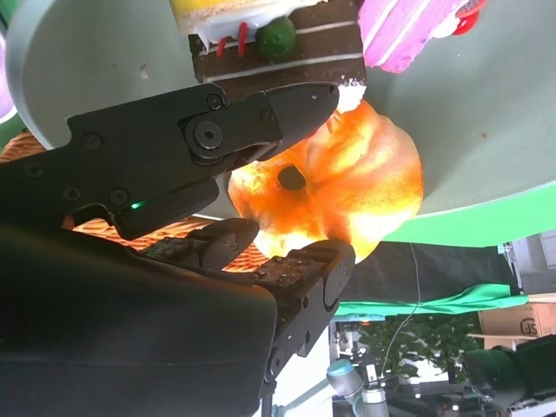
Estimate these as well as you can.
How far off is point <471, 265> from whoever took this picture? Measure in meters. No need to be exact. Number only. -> 1.02
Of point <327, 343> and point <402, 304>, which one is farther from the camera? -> point <327, 343>
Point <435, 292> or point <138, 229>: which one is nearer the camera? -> point <138, 229>
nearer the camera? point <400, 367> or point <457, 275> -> point <457, 275>
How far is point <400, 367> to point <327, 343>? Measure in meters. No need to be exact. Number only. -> 2.54
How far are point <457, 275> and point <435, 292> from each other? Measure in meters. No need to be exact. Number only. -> 0.09
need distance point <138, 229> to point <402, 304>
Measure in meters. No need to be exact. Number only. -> 1.01
